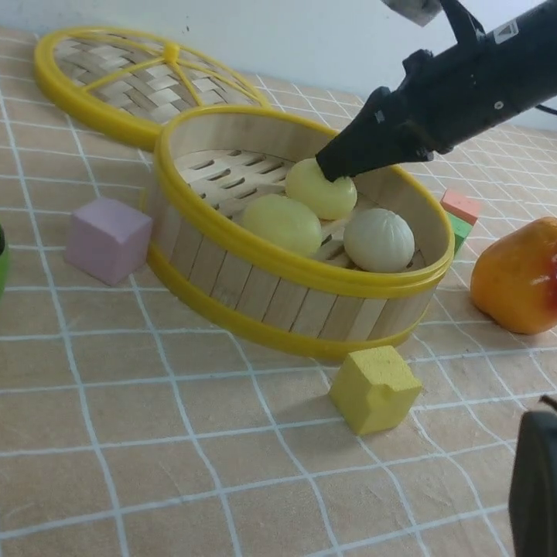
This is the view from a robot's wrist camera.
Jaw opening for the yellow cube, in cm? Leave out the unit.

4.7

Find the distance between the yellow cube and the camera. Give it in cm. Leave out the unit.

38.9

